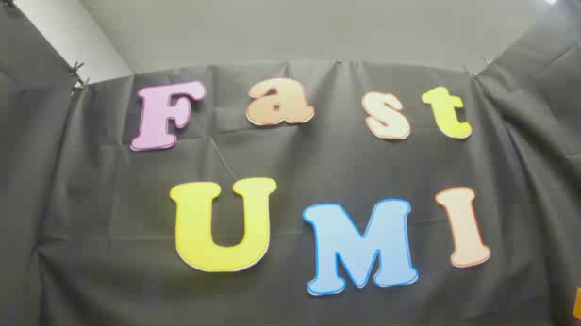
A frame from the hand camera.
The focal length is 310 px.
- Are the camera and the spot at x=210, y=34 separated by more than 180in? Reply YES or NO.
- NO
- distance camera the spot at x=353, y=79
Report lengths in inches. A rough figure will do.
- 55in or so.
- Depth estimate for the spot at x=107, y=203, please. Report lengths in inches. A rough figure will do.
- The camera is 37in from the spot at x=107, y=203.
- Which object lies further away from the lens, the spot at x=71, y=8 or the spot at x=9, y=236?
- The spot at x=71, y=8, by depth.
